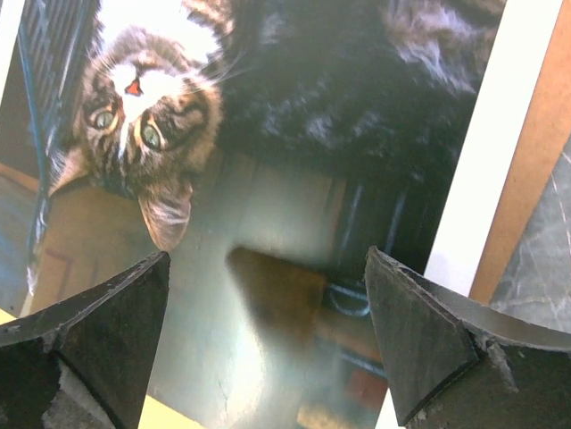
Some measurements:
Range to the backing board at (x=555, y=134)?
Around 136 millimetres
what depth is pixel (x=134, y=407) at
Around 107 millimetres
the depth at pixel (x=372, y=191)?
Around 156 millimetres
Which is further into the scene, pixel (x=87, y=95) or pixel (x=564, y=132)?
Pixel (x=87, y=95)
